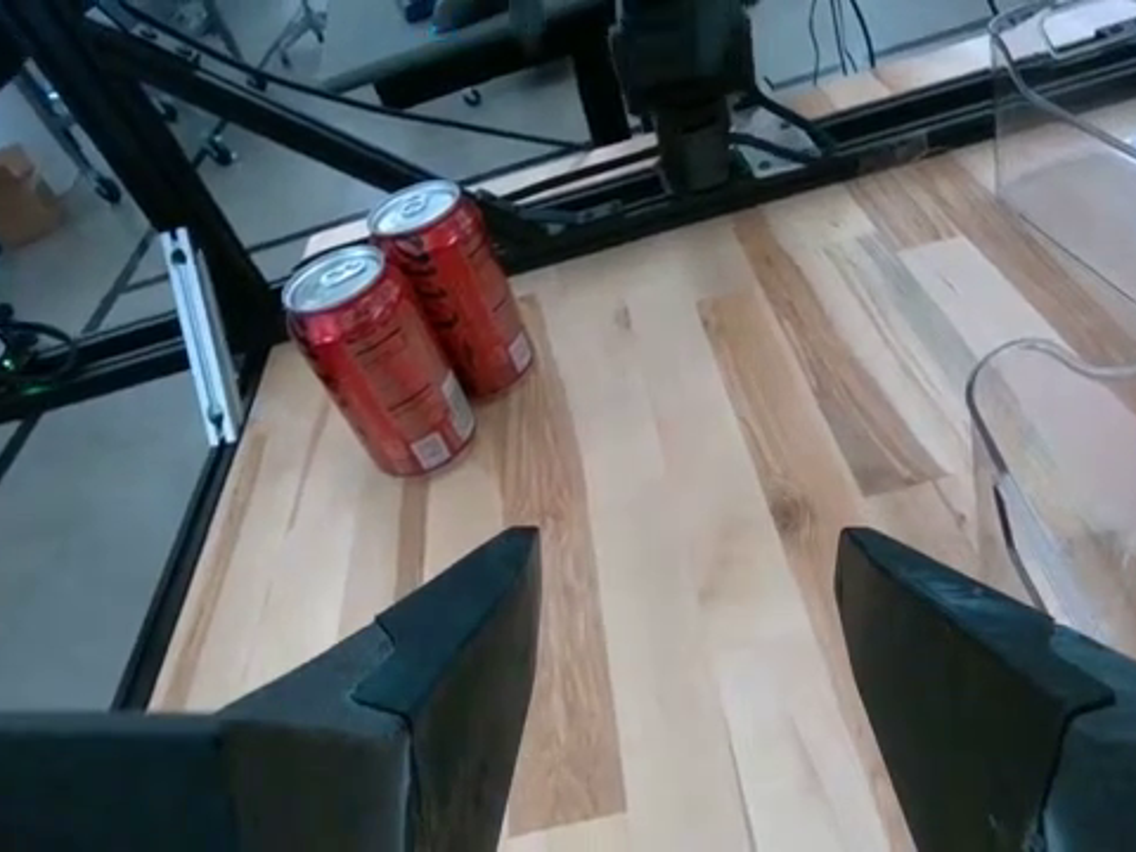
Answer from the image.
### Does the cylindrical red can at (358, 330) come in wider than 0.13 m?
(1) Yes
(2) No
2

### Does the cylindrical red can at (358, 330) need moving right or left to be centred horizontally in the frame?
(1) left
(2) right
2

